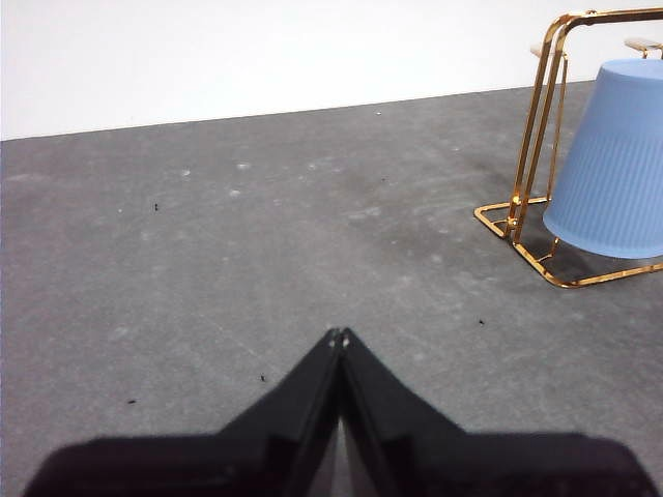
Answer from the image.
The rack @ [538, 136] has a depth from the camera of 34.1 cm.
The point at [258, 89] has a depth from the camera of 68.9 cm.
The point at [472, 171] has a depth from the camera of 50.9 cm.
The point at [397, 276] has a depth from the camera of 35.2 cm.
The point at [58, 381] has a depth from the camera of 27.3 cm.
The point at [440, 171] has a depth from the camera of 51.1 cm.
